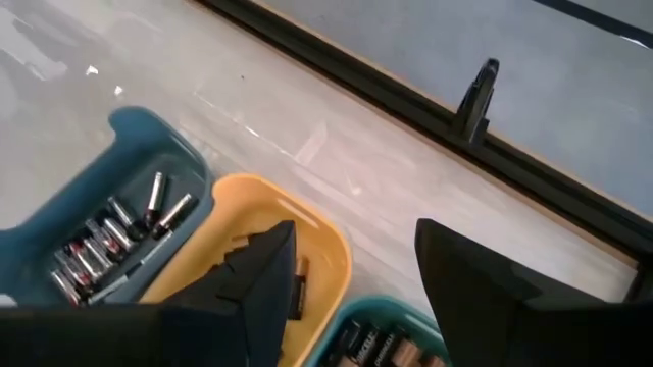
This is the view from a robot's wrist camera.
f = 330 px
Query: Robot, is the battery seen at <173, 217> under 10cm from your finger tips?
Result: no
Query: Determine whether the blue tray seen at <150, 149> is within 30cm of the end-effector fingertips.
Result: yes
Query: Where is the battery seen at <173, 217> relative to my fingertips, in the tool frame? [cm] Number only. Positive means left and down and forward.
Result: (12.7, 5.8, 13.2)
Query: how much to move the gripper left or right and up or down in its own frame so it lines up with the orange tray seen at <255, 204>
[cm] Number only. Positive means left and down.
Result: (6.1, 4.4)
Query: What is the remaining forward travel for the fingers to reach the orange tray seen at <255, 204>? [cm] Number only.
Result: 12.4
